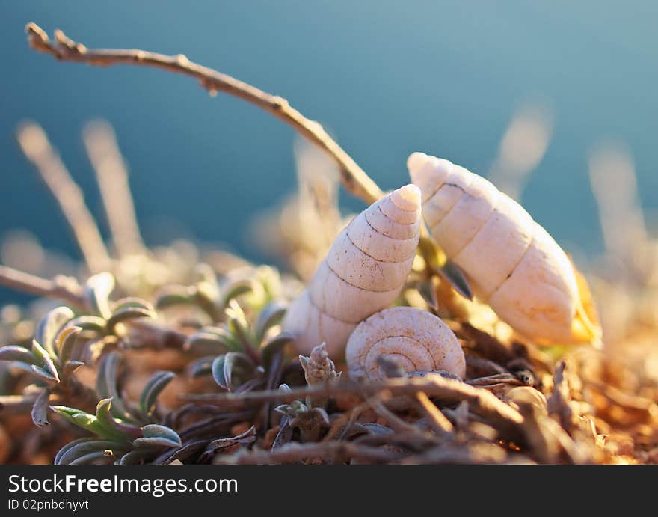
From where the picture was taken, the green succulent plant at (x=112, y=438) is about 7.3cm away.
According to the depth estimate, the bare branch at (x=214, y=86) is 8.0cm from the camera.
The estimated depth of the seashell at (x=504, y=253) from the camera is 7.3cm.
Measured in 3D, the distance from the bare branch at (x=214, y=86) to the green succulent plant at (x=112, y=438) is 3.2cm.
